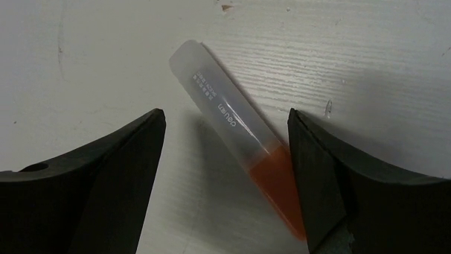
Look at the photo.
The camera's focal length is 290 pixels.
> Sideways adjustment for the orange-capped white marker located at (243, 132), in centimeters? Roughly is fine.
right by 1 cm
